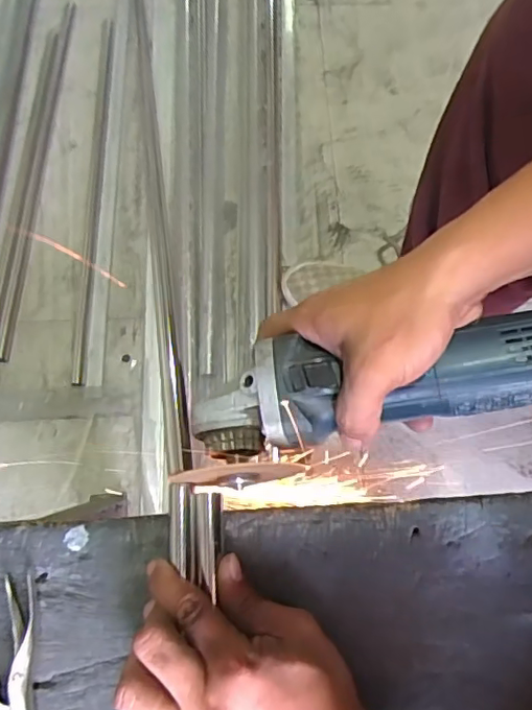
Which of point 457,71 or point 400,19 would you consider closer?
point 457,71

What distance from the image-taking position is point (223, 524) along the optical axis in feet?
1.348

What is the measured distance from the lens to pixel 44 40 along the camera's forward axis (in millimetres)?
999

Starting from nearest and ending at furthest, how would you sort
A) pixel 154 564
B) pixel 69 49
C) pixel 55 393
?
pixel 154 564, pixel 55 393, pixel 69 49

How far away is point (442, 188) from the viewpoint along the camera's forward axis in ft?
1.728

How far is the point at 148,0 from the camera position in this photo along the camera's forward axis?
3.423 ft

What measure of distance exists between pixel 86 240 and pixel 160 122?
9.87 inches

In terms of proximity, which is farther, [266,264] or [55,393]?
[266,264]

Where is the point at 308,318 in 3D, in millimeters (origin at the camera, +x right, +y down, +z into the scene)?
(27, -23, 380)

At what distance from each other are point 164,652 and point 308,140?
2.751ft

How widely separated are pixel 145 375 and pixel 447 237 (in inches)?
22.65

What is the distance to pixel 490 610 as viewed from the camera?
1.306 ft

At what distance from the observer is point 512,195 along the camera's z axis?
1.063 ft

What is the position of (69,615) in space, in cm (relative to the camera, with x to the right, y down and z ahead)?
(-12.9, 17.1, 39.0)

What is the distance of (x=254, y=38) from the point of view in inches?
40.50

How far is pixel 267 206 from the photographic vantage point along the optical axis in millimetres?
940

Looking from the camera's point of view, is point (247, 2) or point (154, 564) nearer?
point (154, 564)

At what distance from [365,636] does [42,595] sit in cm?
21.6

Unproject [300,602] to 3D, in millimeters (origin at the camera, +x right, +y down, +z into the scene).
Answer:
(23, 165, 394)

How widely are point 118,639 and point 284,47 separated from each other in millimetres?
960

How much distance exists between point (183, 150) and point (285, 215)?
7.64 inches

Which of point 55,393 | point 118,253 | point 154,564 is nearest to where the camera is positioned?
point 154,564

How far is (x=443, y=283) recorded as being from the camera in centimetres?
33.4
